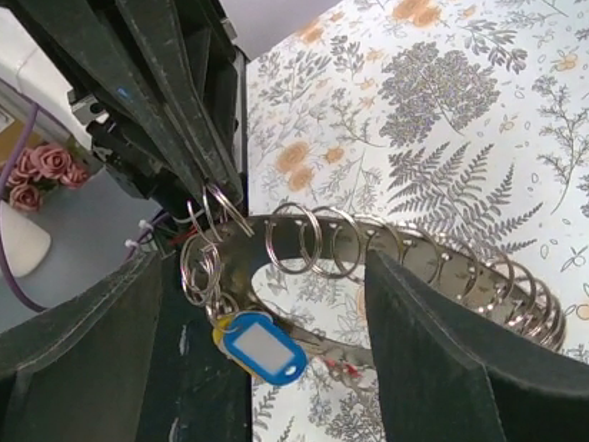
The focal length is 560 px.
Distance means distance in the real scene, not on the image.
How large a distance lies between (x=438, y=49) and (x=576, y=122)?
181 millimetres

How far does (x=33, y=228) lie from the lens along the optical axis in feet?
2.56

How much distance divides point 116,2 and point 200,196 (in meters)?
0.07

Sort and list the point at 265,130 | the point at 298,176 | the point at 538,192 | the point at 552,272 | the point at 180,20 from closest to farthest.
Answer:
1. the point at 180,20
2. the point at 552,272
3. the point at 538,192
4. the point at 298,176
5. the point at 265,130

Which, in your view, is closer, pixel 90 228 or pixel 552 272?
pixel 552 272

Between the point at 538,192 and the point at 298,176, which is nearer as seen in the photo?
the point at 538,192

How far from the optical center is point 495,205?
0.39 metres

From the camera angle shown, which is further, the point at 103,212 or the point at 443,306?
the point at 103,212

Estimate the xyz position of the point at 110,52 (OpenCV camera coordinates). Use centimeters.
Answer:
(-6.1, -5.6, 18.2)

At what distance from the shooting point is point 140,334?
0.403 ft

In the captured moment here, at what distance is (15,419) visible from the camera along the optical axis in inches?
2.51

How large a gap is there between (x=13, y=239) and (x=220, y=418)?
482mm

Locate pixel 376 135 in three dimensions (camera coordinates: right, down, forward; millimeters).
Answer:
(74, -78, 508)

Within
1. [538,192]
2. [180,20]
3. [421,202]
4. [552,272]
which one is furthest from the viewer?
[421,202]

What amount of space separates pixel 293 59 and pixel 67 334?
65.0 centimetres

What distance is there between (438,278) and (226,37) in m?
0.13

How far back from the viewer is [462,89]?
0.48 meters

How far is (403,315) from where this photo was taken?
0.11m

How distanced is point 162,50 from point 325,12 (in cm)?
66.1

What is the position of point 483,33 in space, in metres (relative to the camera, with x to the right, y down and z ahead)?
(0.171, -0.170, 0.506)

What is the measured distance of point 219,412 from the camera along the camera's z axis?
0.42 meters

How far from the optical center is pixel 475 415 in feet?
0.24

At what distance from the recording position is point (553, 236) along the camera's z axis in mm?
348
